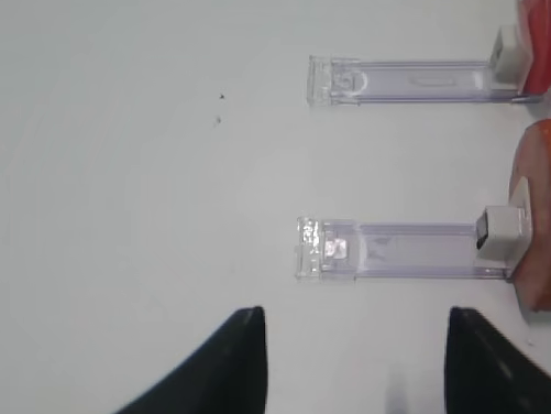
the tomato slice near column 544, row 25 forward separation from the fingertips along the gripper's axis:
23 centimeters
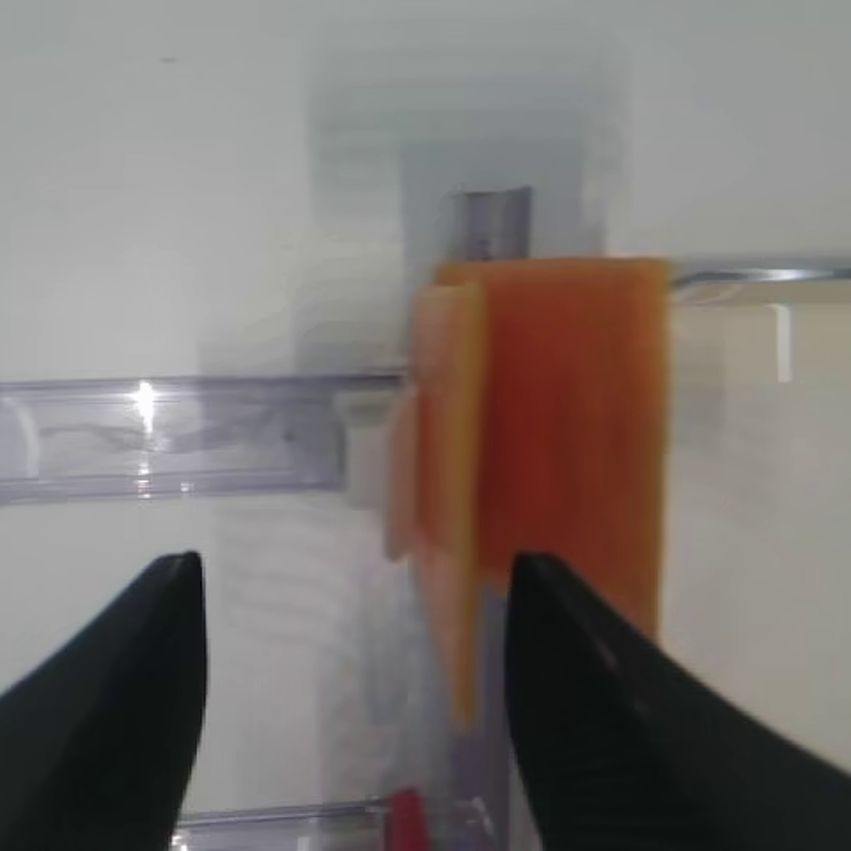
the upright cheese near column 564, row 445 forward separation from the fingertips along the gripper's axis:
7 centimeters
